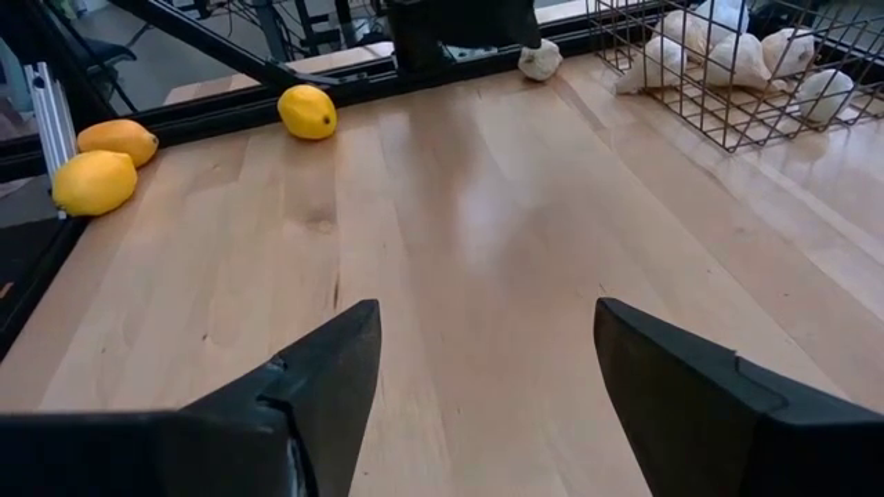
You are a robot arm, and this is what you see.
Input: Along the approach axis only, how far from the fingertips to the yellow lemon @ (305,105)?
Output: 36.8 cm more.
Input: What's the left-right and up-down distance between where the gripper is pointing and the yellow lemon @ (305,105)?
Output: Shift it 14.5 cm to the left and 3.2 cm up.
